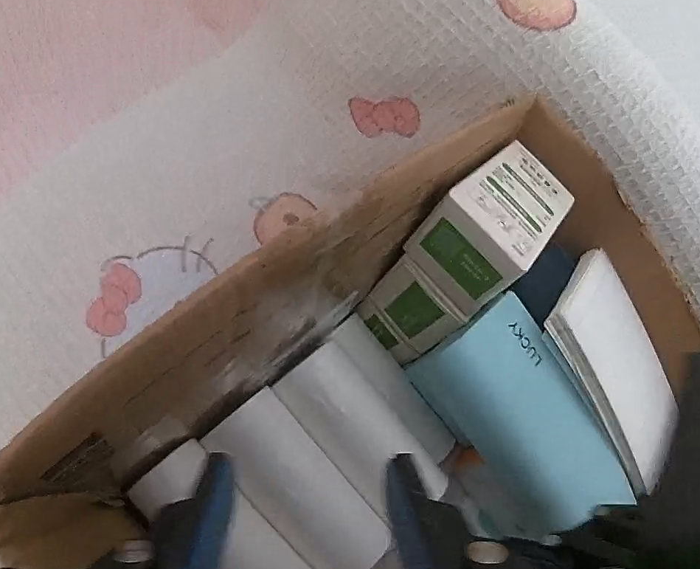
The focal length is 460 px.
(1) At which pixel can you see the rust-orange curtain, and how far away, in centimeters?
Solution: I don't see any rust-orange curtain in this image.
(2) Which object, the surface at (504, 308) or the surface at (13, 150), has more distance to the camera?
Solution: the surface at (13, 150)
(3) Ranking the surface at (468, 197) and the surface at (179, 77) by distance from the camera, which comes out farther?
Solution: the surface at (179, 77)
